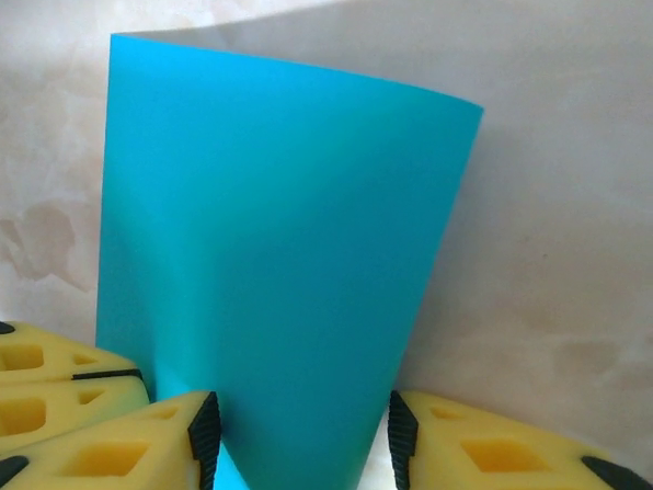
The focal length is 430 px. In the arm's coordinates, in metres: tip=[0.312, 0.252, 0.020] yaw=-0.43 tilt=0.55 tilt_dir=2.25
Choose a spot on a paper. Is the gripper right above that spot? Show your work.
Paper: pixel (278, 194)
Where the gripper would land: (305, 412)
Gap right in the picture ~ -0.007 m
Gap up in the picture ~ 0.046 m
Picture right, in the arm's axes = (cos(yaw), sin(yaw)) = (cos(-0.43), sin(-0.43)) = (0.909, -0.417)
Picture up, in the arm's axes = (-sin(yaw), cos(yaw)) = (0.417, 0.909)
Move = gap right * picture right + gap up * picture up = -0.007 * (0.909, -0.417) + 0.046 * (0.417, 0.909) = (0.013, 0.045) m
Target = tip + move = (0.312, 0.252) + (0.013, 0.045) = (0.325, 0.297) m
Length of the move = sqrt(0.013**2 + 0.045**2) = 0.047 m
Lined up (within 0.02 m)? 0.047 >= 0.02, so no
